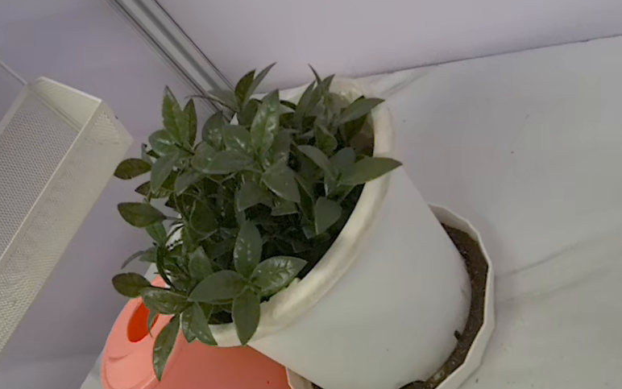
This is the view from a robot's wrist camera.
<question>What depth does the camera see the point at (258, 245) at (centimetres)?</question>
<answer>24.7</answer>
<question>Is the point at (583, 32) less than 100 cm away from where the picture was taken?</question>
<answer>Yep.</answer>
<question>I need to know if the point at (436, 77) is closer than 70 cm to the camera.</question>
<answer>Yep.</answer>
